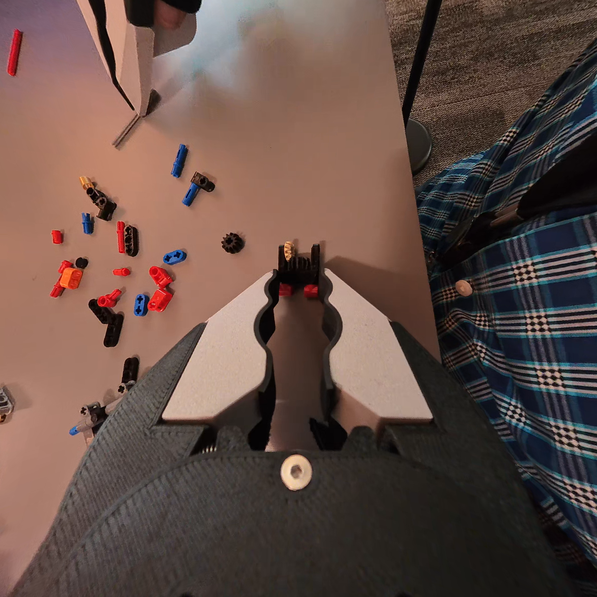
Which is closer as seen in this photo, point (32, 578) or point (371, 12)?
point (32, 578)

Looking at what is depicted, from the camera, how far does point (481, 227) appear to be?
12.3 cm

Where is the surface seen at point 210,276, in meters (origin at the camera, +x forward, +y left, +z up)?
(0.171, 0.060, 0.015)

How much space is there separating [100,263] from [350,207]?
18.9cm

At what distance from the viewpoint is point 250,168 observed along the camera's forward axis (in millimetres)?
176

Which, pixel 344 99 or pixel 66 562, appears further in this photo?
pixel 344 99

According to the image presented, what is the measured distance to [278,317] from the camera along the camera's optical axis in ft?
0.52

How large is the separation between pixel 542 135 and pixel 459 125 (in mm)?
1061

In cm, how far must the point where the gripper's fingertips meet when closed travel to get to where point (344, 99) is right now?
12.4

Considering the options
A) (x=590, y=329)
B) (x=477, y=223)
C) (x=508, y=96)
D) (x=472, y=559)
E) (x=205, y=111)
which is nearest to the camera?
(x=472, y=559)

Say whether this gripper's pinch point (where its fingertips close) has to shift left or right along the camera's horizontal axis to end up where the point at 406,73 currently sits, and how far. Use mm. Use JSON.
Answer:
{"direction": "right", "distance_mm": 416}

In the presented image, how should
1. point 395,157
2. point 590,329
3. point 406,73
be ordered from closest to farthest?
point 590,329, point 395,157, point 406,73

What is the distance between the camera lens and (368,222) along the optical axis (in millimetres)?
155

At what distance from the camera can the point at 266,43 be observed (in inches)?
7.38

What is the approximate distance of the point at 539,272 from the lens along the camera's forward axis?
0.308 feet

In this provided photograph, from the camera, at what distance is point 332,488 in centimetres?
4.7

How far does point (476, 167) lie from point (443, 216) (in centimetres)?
7.2

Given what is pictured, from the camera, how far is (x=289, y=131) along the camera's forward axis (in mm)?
174

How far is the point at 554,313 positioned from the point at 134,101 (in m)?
0.28

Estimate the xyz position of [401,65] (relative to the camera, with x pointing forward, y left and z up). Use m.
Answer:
(0.978, -0.401, 0.912)

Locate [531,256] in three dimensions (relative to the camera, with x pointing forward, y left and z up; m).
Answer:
(0.097, -0.090, 0.016)

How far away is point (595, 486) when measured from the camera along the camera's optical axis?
3.43 inches

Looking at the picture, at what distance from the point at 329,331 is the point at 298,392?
62 millimetres

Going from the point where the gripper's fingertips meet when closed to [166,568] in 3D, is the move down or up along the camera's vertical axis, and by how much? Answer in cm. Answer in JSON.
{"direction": "down", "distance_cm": 5.7}

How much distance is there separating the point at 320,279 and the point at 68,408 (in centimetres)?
20.2

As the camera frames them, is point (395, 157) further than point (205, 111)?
No

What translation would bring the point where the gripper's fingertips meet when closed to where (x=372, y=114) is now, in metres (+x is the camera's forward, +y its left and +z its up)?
(0.012, -0.049, 0.105)
